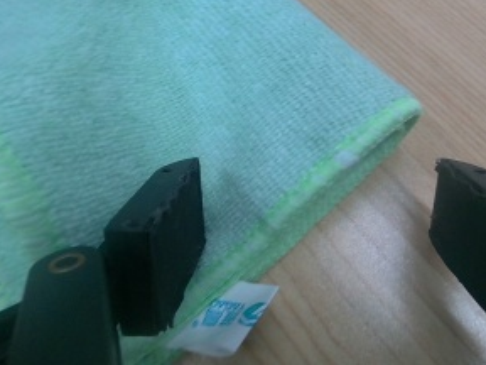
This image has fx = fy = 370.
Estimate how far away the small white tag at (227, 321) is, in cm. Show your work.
Actual size ≈ 1.1 cm
Edge pixels: (210, 303), (242, 338)
Size in the image = √((242 − 210)² + (338 − 303)²) = 47 px
Depth = focal length × actual size / size in the image = 370 × 1.1 / 47 = 8.7 cm
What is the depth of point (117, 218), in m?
0.064
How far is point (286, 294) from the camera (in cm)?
10.6
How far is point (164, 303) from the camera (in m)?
0.066
